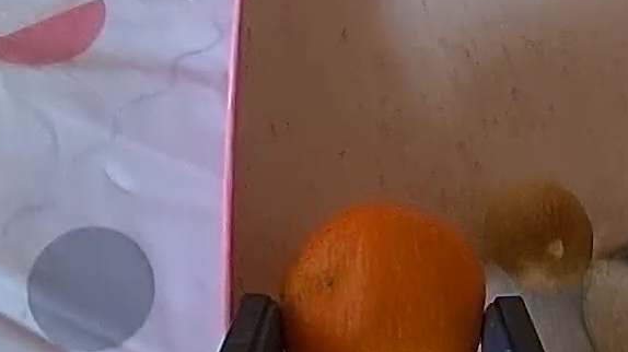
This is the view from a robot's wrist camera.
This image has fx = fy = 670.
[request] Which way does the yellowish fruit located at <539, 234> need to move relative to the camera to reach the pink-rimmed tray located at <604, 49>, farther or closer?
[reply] farther
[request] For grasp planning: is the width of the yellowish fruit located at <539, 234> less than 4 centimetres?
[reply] yes
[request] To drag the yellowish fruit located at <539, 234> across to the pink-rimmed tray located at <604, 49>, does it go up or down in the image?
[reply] up
